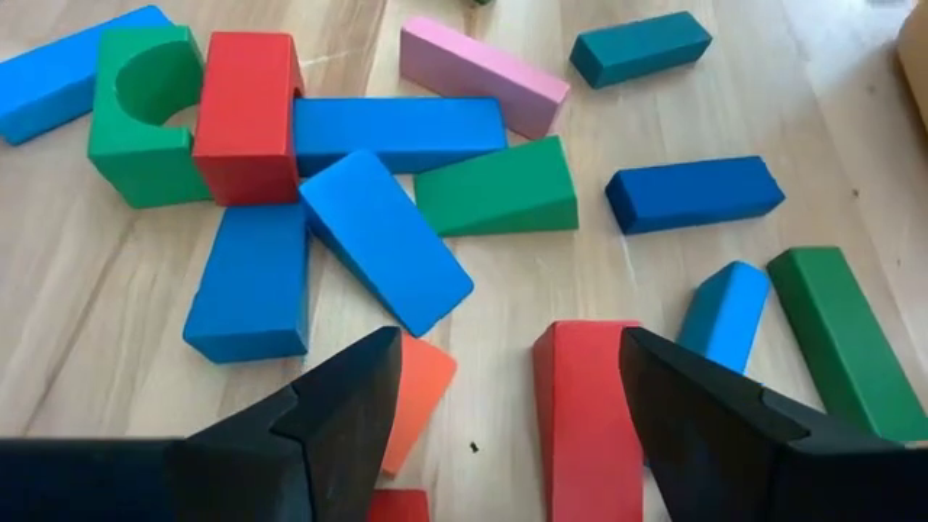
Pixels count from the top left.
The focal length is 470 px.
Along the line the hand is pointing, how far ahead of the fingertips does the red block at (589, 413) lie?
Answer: approx. 0.020 m
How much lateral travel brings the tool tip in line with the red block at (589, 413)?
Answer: right 0.026 m
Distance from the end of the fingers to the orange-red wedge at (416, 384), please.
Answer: approx. 0.049 m
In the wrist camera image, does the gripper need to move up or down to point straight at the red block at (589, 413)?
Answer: down
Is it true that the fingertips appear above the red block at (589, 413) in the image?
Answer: yes
